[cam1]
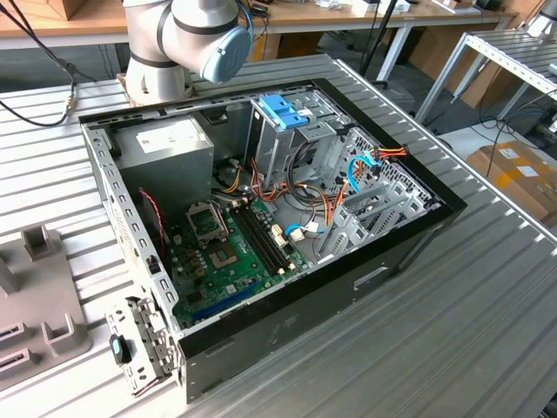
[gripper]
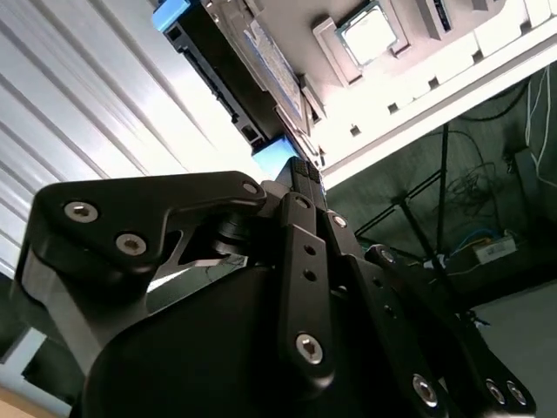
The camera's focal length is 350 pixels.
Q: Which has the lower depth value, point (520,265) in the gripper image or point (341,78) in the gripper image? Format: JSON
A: {"result": "point (341,78) in the gripper image"}
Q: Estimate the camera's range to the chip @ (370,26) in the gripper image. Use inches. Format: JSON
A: {"result_in": 10.6}
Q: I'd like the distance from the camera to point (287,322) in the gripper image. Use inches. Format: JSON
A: {"result_in": 2.7}
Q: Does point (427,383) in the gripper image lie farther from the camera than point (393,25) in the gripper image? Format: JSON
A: {"result": false}
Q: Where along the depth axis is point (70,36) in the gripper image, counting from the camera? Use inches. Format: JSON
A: {"result_in": 11.4}
